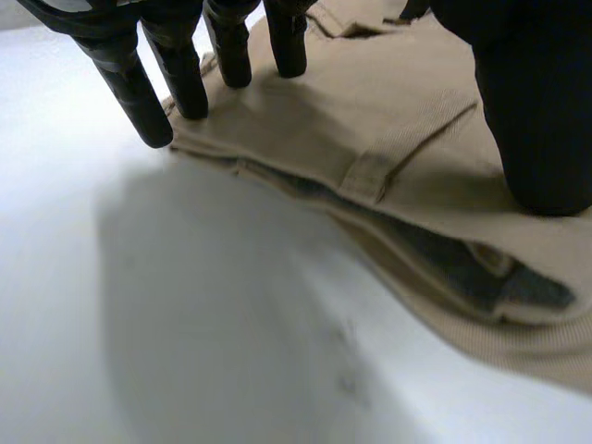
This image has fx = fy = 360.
Along the camera's viewing axis, the point at (90, 158) is 348 millimetres out.
The camera sees the point at (47, 181) at a depth of 334 millimetres.
Measured from the camera, the point at (58, 126) sits behind the point at (2, 276) by 105 millimetres.
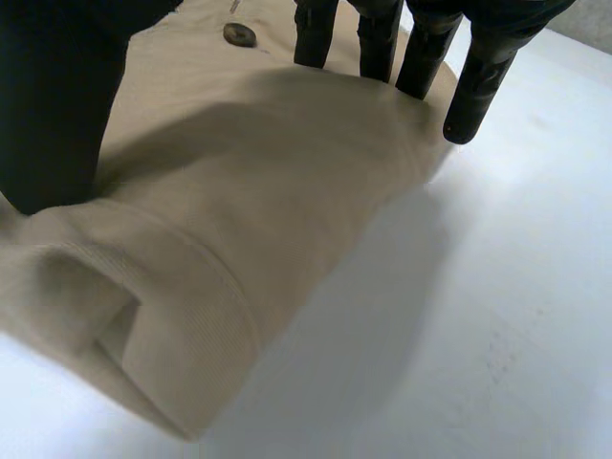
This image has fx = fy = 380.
Along the camera's viewing axis, the point at (525, 65) is 400 millimetres out.
The camera sees the point at (543, 120) at a depth of 324 millimetres.
